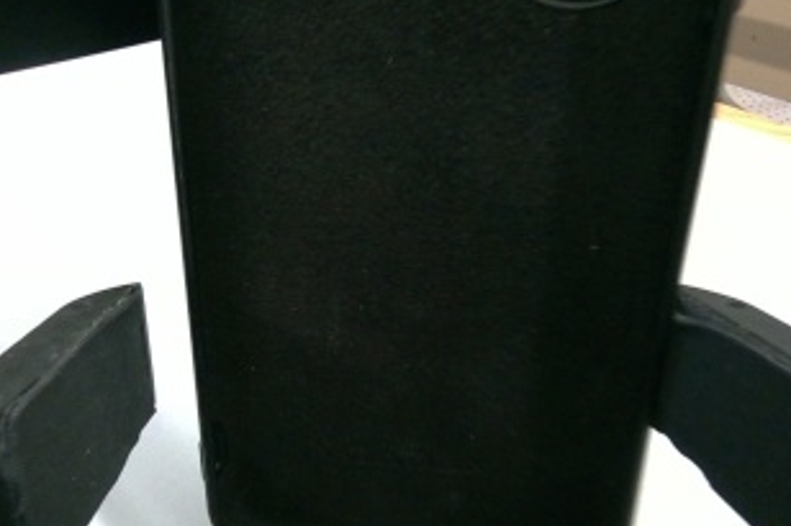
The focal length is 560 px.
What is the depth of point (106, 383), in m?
0.079
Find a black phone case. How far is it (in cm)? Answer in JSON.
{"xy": [443, 116], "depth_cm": 7.0}
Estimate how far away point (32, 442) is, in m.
0.061
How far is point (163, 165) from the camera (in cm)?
29.8
